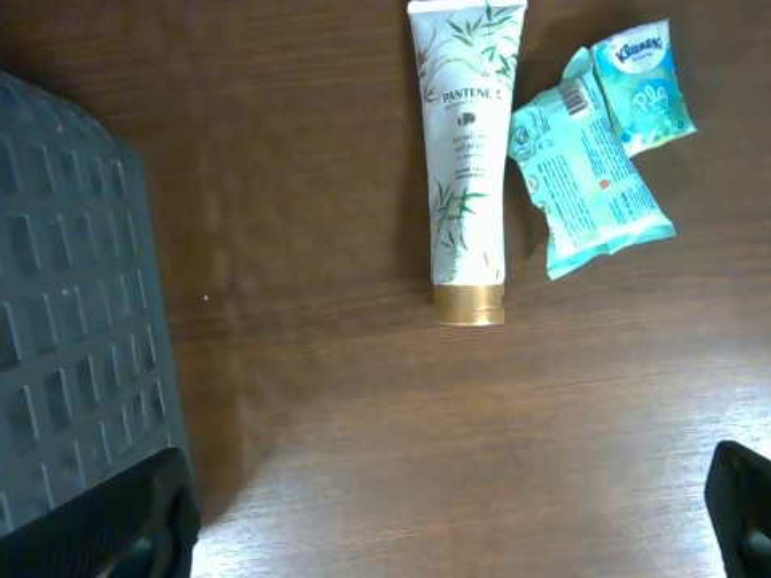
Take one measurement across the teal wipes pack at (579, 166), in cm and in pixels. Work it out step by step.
True size ≈ 11.0 cm
Edge pixels: (551, 90), (611, 252)
Size in pixels = sqrt((611 - 551)^2 + (252 - 90)^2) = 173 px
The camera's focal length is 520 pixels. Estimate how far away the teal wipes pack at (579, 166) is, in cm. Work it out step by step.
Depth = focal length * true size / size in pixels = 520 * 11.0 / 173 = 33.1 cm
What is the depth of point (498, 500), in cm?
40.2
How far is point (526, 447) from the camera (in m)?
0.40
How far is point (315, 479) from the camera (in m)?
0.40
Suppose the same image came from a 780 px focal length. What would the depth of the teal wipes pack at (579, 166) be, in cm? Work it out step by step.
Depth = focal length * true size / size in pixels = 780 * 11.0 / 173 = 49.6 cm
